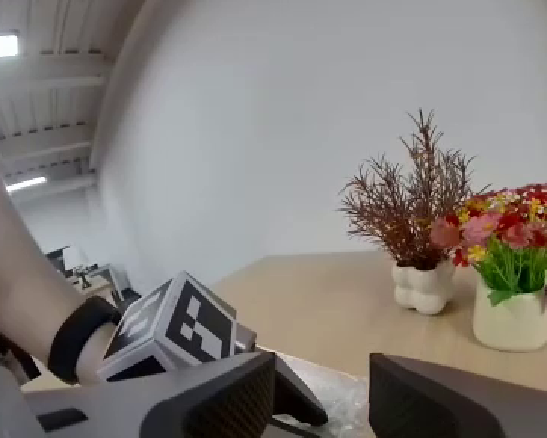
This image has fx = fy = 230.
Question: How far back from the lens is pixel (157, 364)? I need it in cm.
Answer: roughly 10.6 centimetres

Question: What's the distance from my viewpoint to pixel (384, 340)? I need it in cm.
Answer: roughly 27.8 centimetres

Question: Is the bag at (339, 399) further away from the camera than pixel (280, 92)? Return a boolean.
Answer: false

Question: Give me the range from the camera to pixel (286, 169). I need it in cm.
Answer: roughly 89.0 centimetres

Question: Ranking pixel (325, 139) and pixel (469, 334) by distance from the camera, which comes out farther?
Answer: pixel (325, 139)

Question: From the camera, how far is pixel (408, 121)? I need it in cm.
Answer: roughly 55.7 centimetres

